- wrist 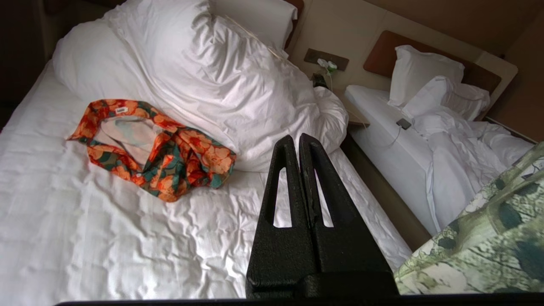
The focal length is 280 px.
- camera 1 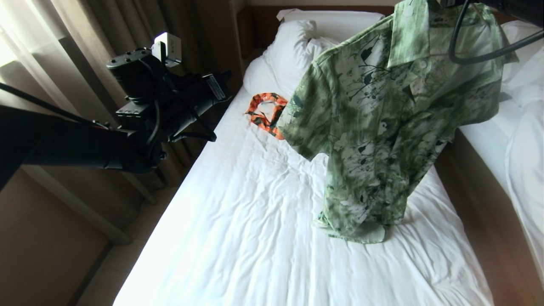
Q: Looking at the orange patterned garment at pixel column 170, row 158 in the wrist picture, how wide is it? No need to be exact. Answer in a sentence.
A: The orange patterned garment at pixel column 170, row 158 in the wrist picture has a width of 208 millimetres.
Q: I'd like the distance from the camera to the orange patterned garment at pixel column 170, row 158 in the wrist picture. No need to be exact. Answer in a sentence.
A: The depth of the orange patterned garment at pixel column 170, row 158 in the wrist picture is 728 millimetres.
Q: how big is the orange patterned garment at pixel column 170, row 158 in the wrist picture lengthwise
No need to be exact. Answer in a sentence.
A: The span of the orange patterned garment at pixel column 170, row 158 in the wrist picture along its longest direction is 441 millimetres.
